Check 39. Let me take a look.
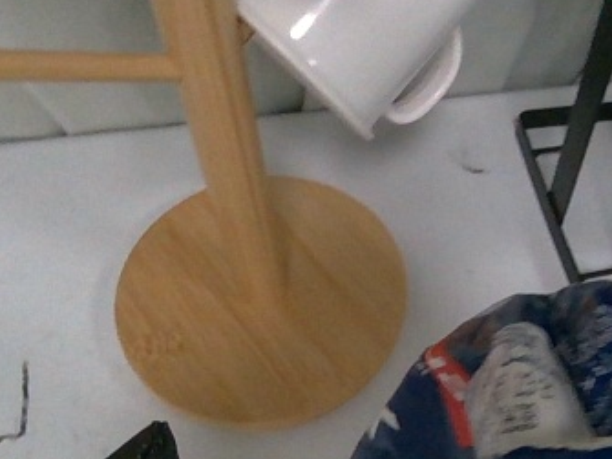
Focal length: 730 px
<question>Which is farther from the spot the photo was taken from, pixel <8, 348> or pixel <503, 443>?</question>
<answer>Probably pixel <8, 348>.</answer>
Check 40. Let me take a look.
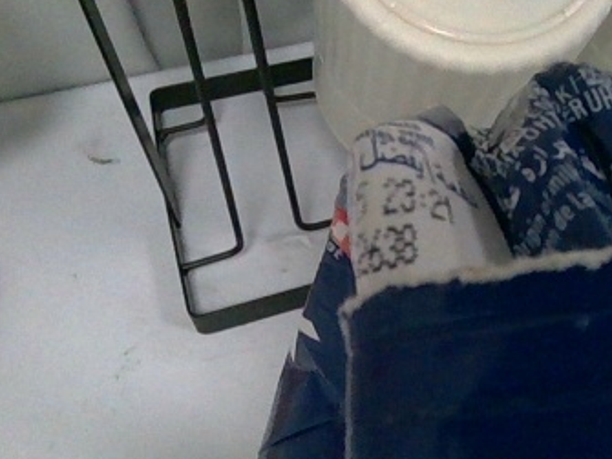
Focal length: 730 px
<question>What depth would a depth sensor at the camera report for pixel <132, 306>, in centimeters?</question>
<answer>30.1 centimetres, roughly.</answer>
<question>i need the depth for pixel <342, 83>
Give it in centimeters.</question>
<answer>Somewhere near 20.4 centimetres.</answer>
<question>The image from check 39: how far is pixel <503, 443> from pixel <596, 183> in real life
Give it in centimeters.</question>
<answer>My estimate is 30.4 centimetres.</answer>
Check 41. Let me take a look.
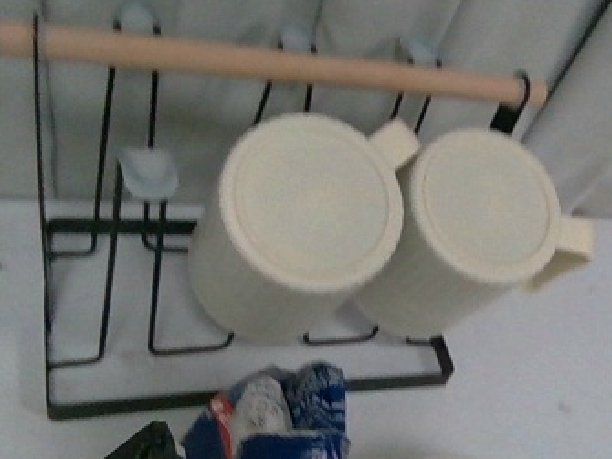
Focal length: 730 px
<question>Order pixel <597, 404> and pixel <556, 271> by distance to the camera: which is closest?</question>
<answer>That's pixel <556, 271>.</answer>
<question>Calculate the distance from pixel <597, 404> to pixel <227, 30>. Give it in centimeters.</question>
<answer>approx 32.8 centimetres</answer>
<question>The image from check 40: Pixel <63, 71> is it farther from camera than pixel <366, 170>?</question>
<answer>Yes</answer>
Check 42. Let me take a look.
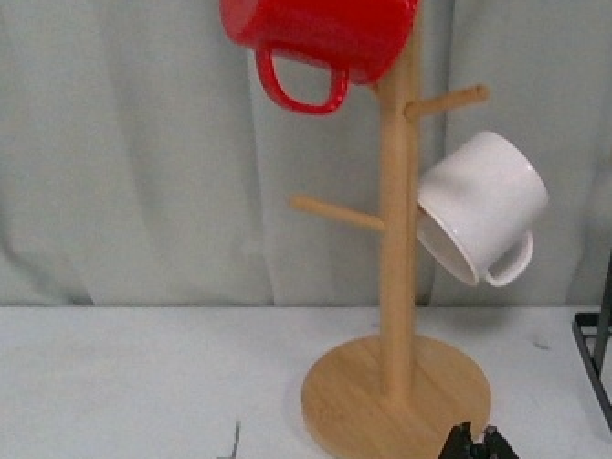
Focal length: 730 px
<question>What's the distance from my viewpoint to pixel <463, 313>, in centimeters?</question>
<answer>Looks like 56.5 centimetres.</answer>
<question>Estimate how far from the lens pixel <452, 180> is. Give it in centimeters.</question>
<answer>I'd estimate 41.3 centimetres.</answer>
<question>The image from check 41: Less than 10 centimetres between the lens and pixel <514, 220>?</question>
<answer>No</answer>
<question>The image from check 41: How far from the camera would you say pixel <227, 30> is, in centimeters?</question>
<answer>Depth: 37.3 centimetres.</answer>
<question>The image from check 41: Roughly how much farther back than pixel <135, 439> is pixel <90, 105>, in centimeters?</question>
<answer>30.7 centimetres farther.</answer>
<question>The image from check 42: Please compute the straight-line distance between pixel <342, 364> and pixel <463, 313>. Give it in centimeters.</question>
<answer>12.1 centimetres</answer>
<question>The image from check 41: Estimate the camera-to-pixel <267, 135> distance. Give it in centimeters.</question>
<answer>It's roughly 29.2 centimetres from the lens.</answer>
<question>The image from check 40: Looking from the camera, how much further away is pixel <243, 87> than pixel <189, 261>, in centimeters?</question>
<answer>5.7 centimetres.</answer>
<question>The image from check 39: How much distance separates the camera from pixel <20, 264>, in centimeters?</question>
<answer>I'd say 35.3 centimetres.</answer>
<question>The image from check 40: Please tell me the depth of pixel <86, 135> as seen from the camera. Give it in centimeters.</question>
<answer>The camera is 35.8 centimetres from pixel <86, 135>.</answer>
